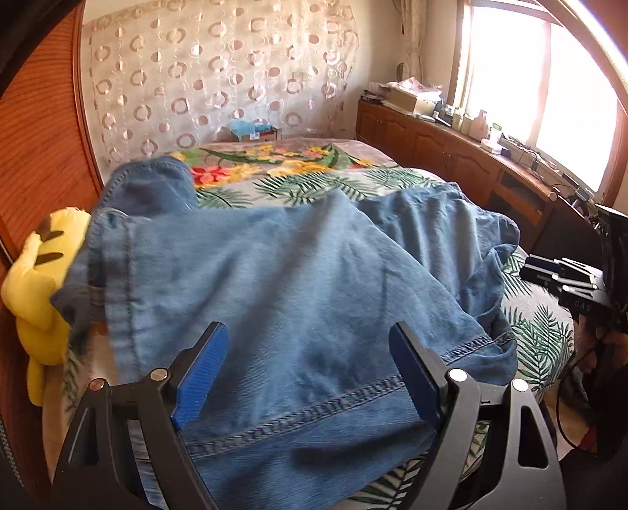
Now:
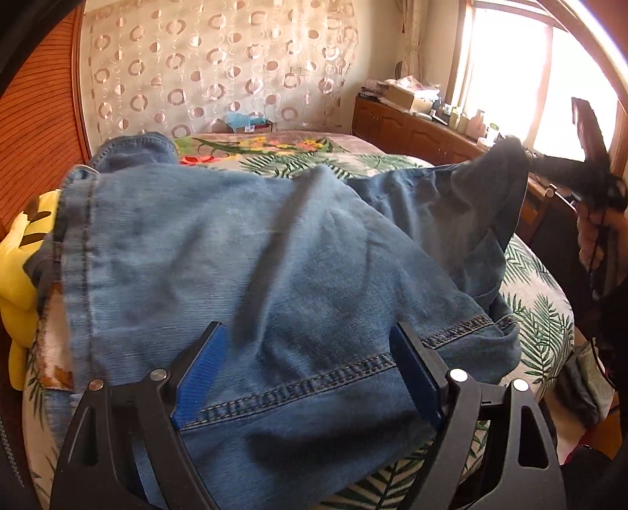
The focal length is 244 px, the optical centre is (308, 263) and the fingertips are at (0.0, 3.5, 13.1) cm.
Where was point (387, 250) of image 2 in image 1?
[400, 279]
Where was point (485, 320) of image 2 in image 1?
[485, 339]
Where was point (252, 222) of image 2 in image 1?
[277, 256]
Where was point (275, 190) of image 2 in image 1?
[295, 220]
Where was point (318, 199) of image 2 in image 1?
[336, 230]
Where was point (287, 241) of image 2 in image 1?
[312, 274]
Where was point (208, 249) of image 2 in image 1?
[239, 286]
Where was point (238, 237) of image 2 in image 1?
[265, 273]
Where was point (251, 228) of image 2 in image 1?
[277, 262]
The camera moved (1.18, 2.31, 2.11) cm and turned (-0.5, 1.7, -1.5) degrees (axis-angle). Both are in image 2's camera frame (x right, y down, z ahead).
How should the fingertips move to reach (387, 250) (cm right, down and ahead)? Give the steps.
Match in image 1: (400, 279)
Lens distortion: small
Without the rotation = (400, 279) rotated by (0.5, -1.7, 1.5) degrees = (391, 279)
Parallax in y = 279 - 250 = 29 px
Pixels from centre = 279 - 263 = 16 px
Depth = (focal length * move down - pixels from centre * move ahead) / parallax = (244 * 2.31 - 16 * 2.11) / 29 = (563.64 - 33.76) / 29 = 529.88 / 29 = 18.3 cm
Right of the camera: about 6.2 cm
Down from the camera: about -1.0 cm
Offset = (right, down, depth) - fingertips = (6.2, -1.0, 18.3) - (0.0, 3.5, 13.1) = (6.2, -4.5, 5.2) cm
Between the fingers? no
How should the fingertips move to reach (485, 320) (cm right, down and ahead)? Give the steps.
Match in image 1: (485, 339)
Lens distortion: too large to triangulate
Depth: about 13.8 cm
Right of the camera: about 12.7 cm
Down from the camera: about 4.1 cm
Offset = (right, down, depth) - fingertips = (12.7, 4.1, 13.8) - (0.0, 3.5, 13.1) = (12.7, 0.6, 0.7) cm
Between the fingers? no
